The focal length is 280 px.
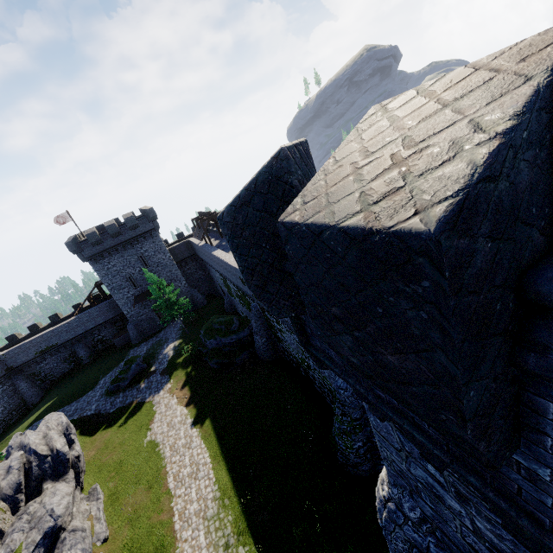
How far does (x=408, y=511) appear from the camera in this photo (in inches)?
227

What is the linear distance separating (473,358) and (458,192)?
79 centimetres

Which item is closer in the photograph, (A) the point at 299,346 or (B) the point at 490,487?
(B) the point at 490,487

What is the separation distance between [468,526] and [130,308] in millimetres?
44859

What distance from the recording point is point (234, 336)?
28.9 meters

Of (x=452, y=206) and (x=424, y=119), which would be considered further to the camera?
(x=424, y=119)

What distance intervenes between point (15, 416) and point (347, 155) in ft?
186

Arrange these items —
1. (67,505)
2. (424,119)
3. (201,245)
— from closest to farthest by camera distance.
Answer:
1. (424,119)
2. (67,505)
3. (201,245)

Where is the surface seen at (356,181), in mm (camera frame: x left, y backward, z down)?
(-486, -1683, -576)

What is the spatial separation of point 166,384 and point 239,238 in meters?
30.9

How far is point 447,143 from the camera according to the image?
4.28 ft

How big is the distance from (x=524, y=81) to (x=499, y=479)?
2.74m

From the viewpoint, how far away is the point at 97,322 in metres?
42.7

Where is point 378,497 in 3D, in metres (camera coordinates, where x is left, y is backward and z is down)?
(-2.52, -6.87, 5.49)

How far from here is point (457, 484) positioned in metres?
3.80

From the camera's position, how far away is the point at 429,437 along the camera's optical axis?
2.82 m

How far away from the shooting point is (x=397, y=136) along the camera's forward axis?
169cm

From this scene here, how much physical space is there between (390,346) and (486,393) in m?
0.51

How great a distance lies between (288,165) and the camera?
3.20 m

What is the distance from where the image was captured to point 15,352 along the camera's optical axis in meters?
39.0

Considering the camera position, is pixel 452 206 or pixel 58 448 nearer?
pixel 452 206

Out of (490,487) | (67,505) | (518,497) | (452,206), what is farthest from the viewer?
(67,505)

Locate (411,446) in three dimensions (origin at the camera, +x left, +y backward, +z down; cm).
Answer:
(-218, -446, 274)
